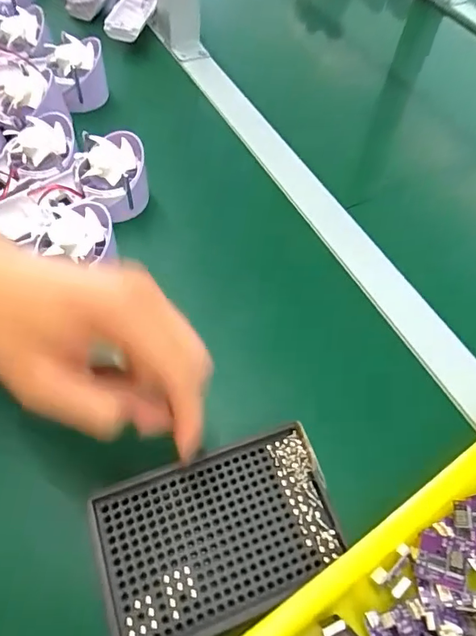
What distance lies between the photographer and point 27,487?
369mm

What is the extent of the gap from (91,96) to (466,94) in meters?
0.648

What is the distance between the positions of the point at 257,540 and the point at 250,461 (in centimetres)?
4.6

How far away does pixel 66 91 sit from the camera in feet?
1.444

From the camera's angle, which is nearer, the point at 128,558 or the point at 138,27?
the point at 128,558

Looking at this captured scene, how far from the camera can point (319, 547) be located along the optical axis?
0.849 feet

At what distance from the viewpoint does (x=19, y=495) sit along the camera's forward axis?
1.194ft

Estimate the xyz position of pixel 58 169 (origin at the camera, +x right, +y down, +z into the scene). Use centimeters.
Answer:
(-15.5, -12.8, 38.1)

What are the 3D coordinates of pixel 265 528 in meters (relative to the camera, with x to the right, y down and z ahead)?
(0.016, 0.125, 0.263)

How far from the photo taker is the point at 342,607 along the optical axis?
0.252m

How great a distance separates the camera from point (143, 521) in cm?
25.8

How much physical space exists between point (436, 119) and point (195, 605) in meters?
0.866

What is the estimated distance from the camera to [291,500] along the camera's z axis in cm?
27.1

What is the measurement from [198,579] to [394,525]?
0.115 meters

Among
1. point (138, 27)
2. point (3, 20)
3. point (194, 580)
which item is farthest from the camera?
point (138, 27)

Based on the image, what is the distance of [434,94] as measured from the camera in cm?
77.5

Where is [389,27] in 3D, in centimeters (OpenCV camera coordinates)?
(34.6, -66.4, 101.2)

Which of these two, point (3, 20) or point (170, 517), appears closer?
point (170, 517)

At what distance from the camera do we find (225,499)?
27.0cm

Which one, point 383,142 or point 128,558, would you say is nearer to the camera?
point 128,558

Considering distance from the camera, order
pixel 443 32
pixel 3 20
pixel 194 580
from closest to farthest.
pixel 194 580 → pixel 3 20 → pixel 443 32

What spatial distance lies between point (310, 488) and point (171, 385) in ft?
0.411

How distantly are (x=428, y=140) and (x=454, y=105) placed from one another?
7.7 cm
